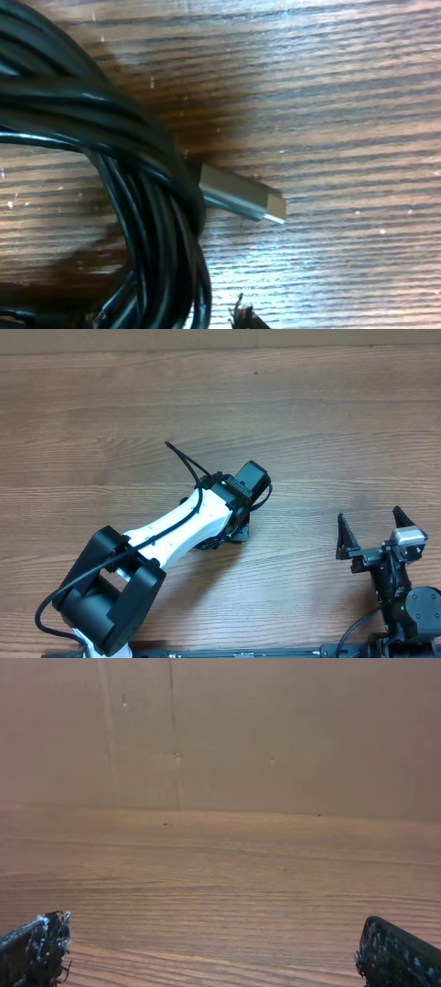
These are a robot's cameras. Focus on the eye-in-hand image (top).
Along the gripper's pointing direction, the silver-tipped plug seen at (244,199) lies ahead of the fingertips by 2 cm.
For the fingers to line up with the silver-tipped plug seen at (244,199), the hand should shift 2 cm to the right.
